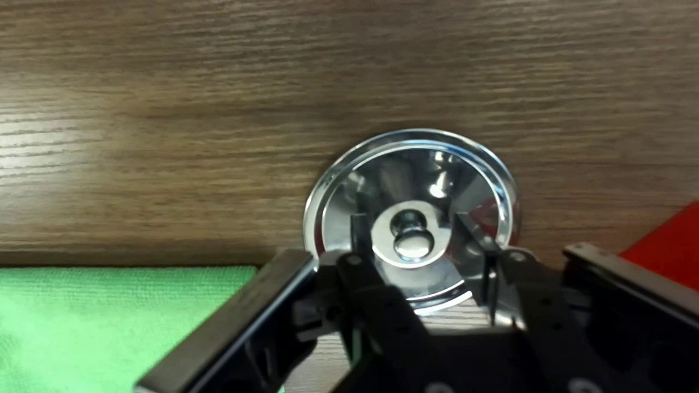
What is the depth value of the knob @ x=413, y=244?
Approx. 14.1 centimeters.
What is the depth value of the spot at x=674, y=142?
Approx. 16.7 centimeters.
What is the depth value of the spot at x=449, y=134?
Approx. 16.6 centimeters.
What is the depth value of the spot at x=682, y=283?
Approx. 15.5 centimeters.
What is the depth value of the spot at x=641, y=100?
Approx. 16.0 centimeters.
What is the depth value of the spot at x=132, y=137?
Approx. 17.0 centimeters.
